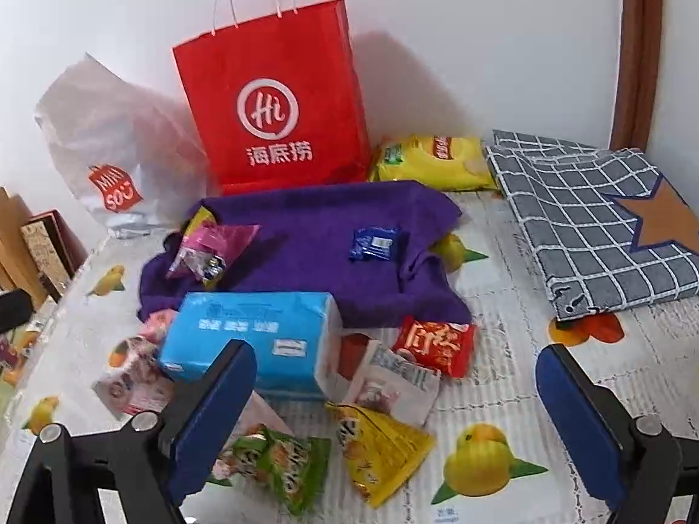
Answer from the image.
Tell me the actual length of the red packet seen at 433,344. Answer in centimetres. Use a full sentence.
From one end to the other, the red packet seen at 433,344 is roughly 6.5 cm.
Please identify which of the blue tissue pack and the purple towel is nearest the camera. Use a full sentence.
Of the blue tissue pack and the purple towel, the one in front from the camera's view is the blue tissue pack.
Work out which of the yellow snack packet seen at 386,451 and the red packet seen at 433,344 is closer to the camera. Use a full sentence.
Of the yellow snack packet seen at 386,451 and the red packet seen at 433,344, the one in front from the camera's view is the yellow snack packet.
